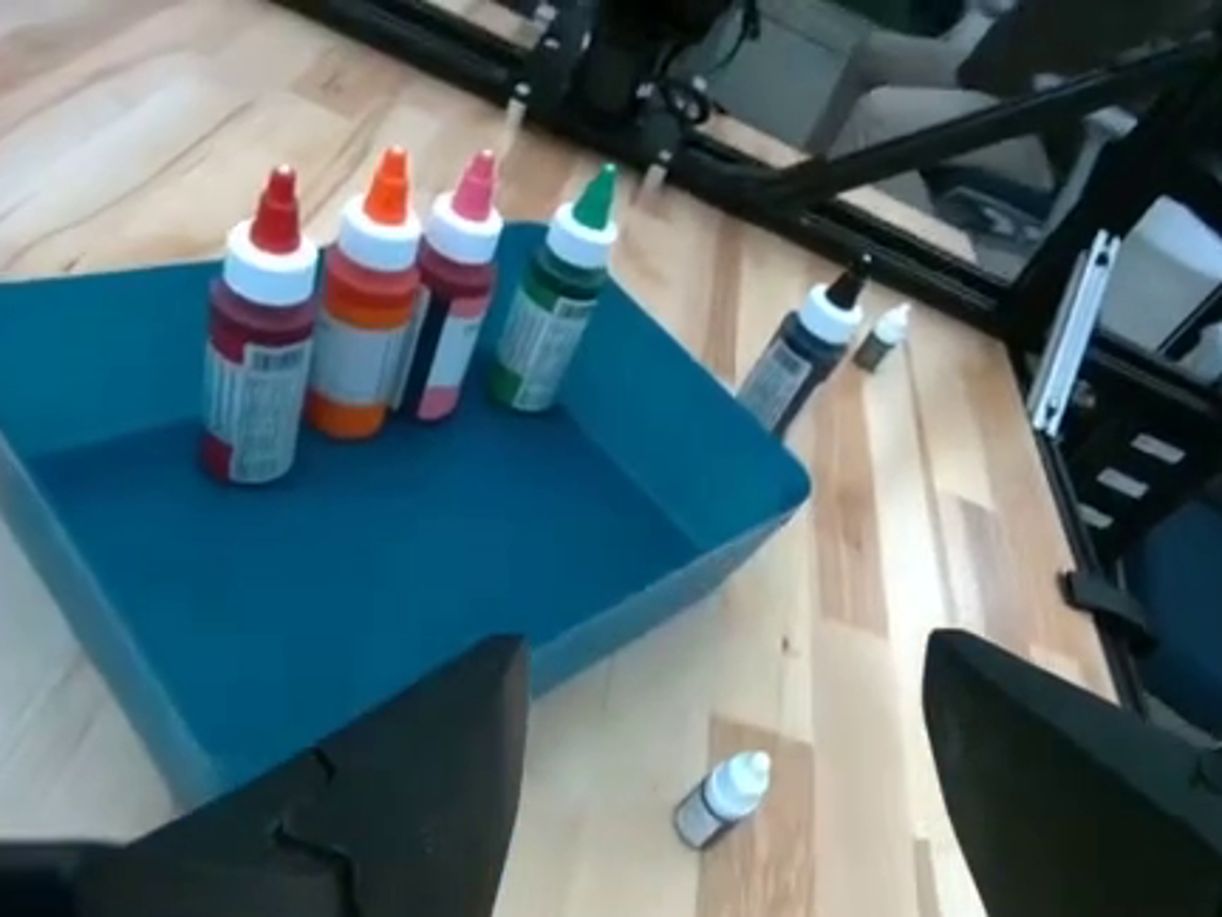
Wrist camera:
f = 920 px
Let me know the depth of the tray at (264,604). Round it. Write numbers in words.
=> thirty-two centimetres
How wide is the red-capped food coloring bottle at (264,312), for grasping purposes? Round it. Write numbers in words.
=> three centimetres
